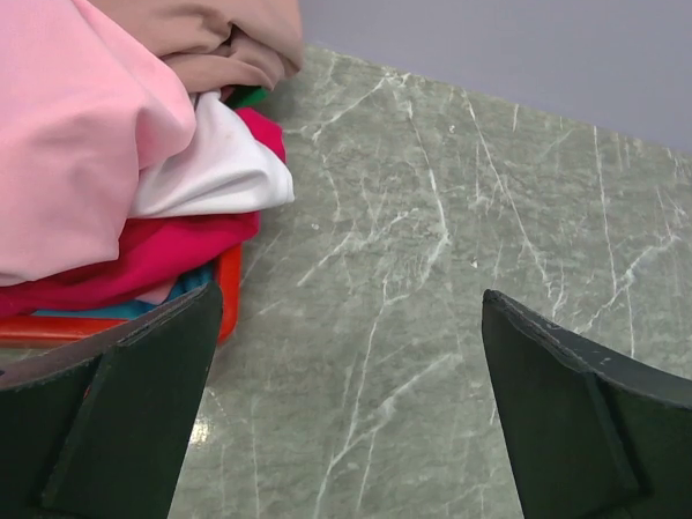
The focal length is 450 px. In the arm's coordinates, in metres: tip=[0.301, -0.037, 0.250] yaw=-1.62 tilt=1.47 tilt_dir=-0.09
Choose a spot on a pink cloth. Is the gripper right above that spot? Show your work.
Pink cloth: at (94, 111)
Spot straight below the gripper: (251, 432)
Error right in the image ≈ -0.117 m
Error up in the image ≈ 0.107 m
Image right, in the arm's axes = (cos(yaw), sin(yaw)) = (cos(-1.62), sin(-1.62)) = (-0.049, -0.999)
Image up, in the arm's axes = (-sin(yaw), cos(yaw)) = (0.999, -0.049)
Move = error right × image right + error up × image up = -0.117 × (-0.049, -0.999) + 0.107 × (0.999, -0.049) = (0.113, 0.112) m
Target = tip + move = (0.301, -0.037) + (0.113, 0.112) = (0.414, 0.075) m
Distance to move = √(0.113² + 0.112²) = 0.159 m
Lined up (within 0.02 m)? 0.159 ≥ 0.02, so no
